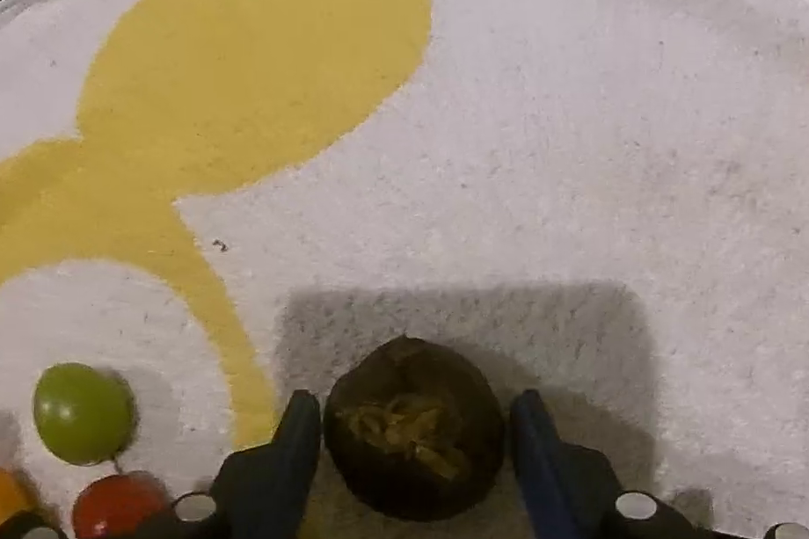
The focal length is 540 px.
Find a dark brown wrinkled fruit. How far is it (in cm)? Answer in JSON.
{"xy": [414, 426], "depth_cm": 10.6}
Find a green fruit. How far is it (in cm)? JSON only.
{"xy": [82, 406], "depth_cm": 12.3}
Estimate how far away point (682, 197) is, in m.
0.129
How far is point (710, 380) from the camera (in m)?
0.114
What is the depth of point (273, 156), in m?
0.159
